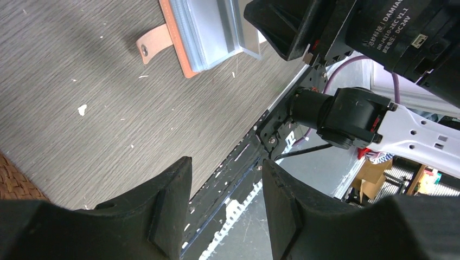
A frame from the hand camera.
the card holder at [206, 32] distance to camera: 25.1 centimeters
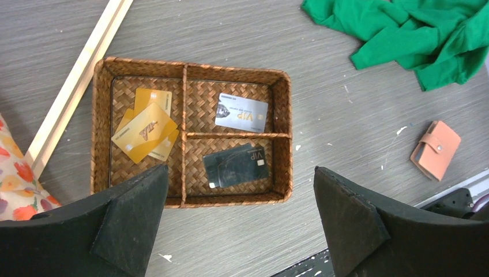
the dark card at [235, 165] distance to camera: 41.4 centimeters
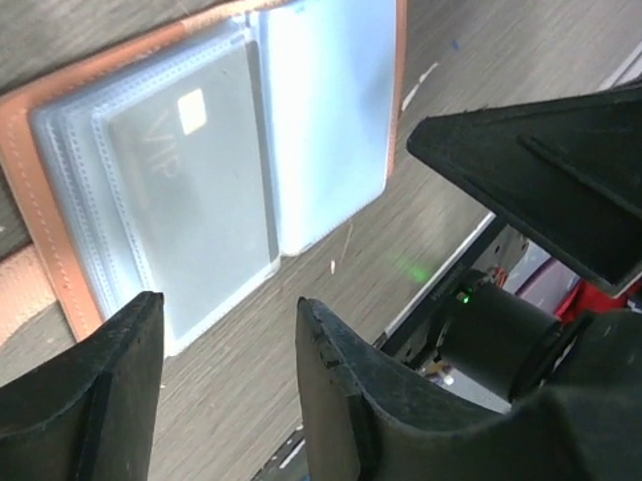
the sleeve distance to camera: 19.7 centimeters
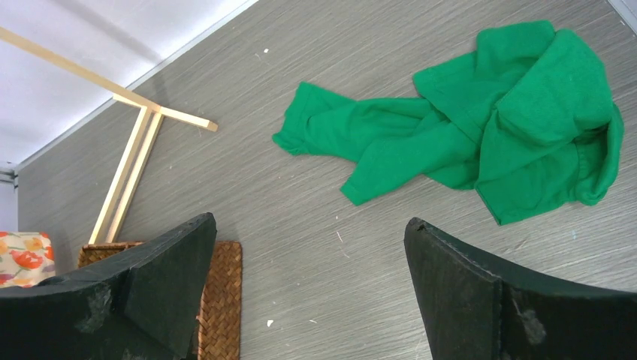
the green garment at [496, 143] distance to camera: 31.7 centimeters
